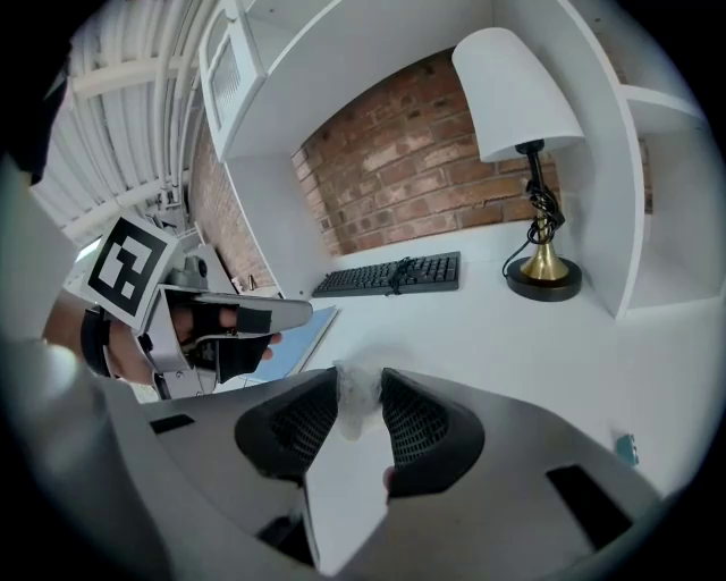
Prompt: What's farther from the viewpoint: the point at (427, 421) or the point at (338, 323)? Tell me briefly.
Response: The farther one is the point at (338, 323).

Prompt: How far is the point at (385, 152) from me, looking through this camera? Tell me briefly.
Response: 41.5 centimeters or so.

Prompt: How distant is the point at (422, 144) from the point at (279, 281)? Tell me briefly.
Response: approx 55.4 centimeters

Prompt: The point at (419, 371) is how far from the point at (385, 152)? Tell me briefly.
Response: Around 53.5 centimeters, point to point.

